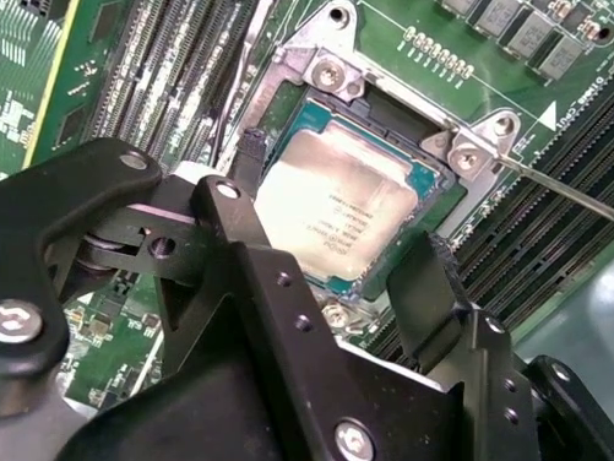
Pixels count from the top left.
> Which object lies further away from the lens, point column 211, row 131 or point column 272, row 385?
point column 211, row 131
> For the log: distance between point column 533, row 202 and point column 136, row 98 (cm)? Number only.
12.2
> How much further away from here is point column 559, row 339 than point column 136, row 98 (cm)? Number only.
3.1
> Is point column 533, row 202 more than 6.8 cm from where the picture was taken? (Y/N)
Y
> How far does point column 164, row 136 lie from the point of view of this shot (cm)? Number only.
14.3
